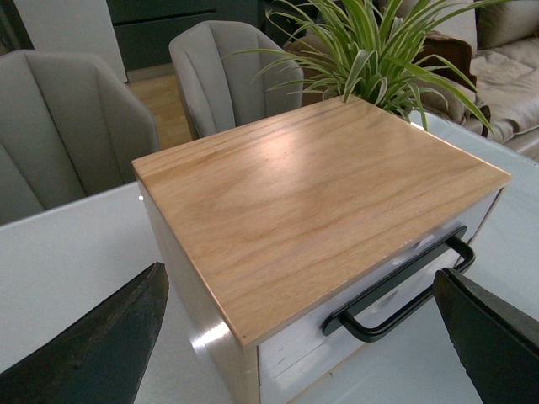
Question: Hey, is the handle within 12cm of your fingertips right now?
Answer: no

